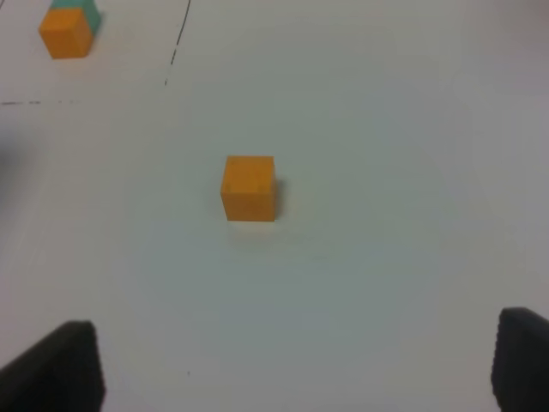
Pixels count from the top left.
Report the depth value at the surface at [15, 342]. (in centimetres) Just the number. 38
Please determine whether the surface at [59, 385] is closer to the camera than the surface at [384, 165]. yes
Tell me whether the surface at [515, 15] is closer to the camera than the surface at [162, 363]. no
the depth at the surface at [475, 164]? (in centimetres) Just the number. 46
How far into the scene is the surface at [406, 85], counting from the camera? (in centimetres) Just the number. 54
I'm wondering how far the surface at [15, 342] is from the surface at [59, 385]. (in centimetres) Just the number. 33
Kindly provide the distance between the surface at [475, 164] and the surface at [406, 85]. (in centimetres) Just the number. 12
